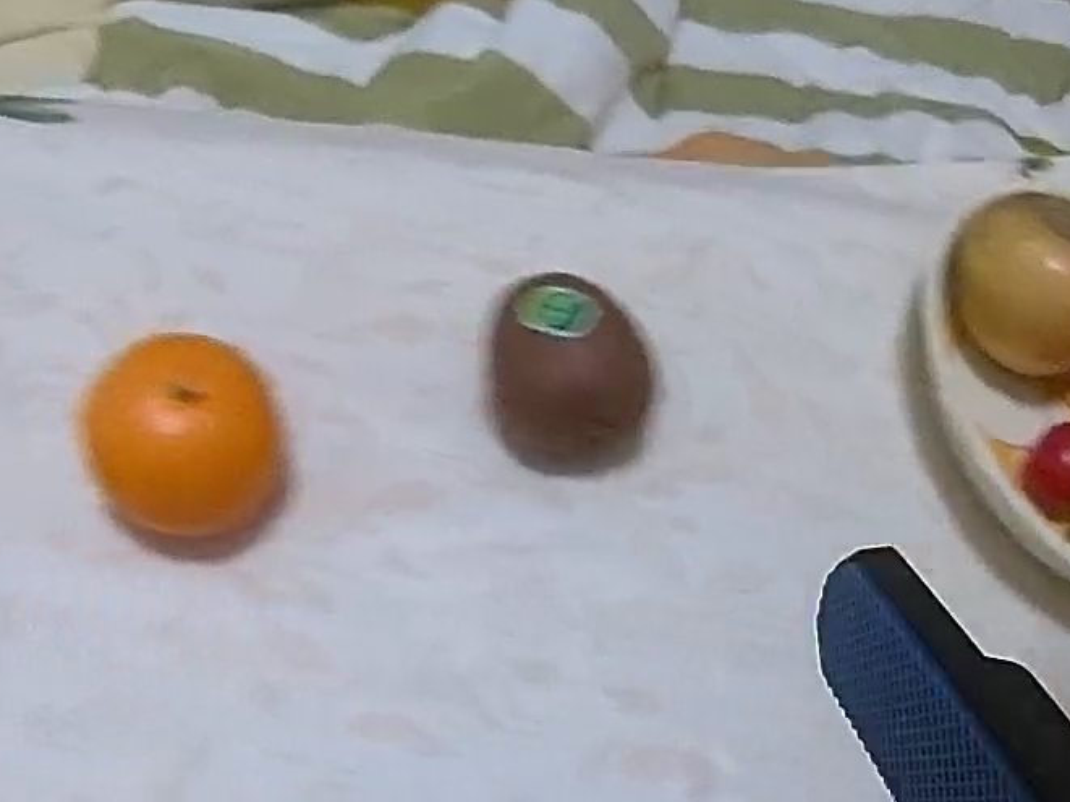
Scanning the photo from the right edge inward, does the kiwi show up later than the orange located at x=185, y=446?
No

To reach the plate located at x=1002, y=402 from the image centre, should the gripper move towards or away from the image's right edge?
Towards

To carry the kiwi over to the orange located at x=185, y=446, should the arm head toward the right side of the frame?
No

